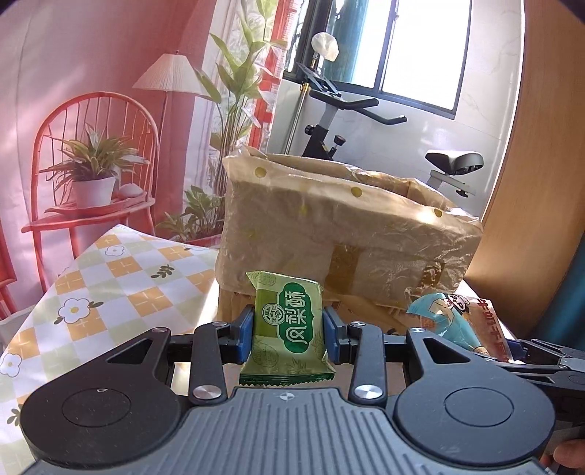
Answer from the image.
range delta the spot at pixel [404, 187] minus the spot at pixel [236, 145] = -545 mm
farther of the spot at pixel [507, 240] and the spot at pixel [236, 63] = The spot at pixel [236, 63]
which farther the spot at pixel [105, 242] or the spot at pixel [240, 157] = The spot at pixel [105, 242]
